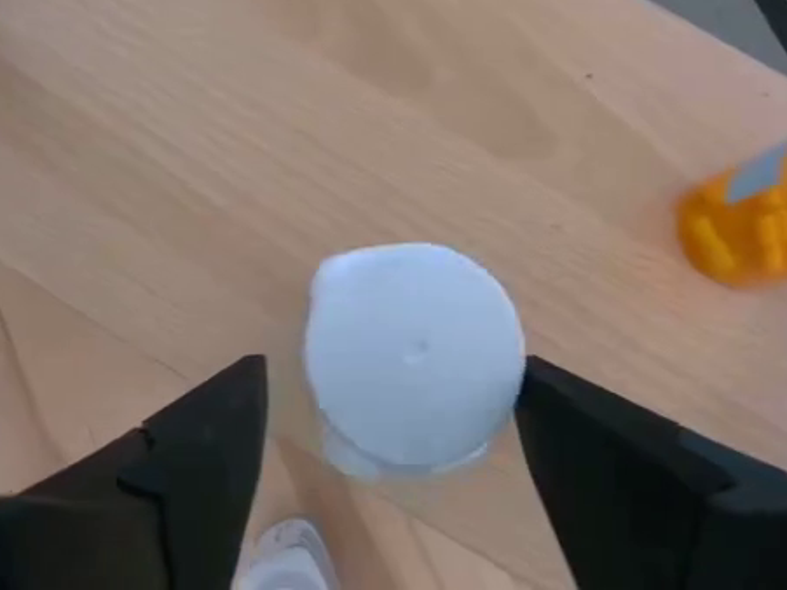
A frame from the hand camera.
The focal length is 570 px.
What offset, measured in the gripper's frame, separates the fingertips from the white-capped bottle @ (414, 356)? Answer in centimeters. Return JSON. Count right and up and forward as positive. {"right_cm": 0.2, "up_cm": 0.9, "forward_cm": -0.9}
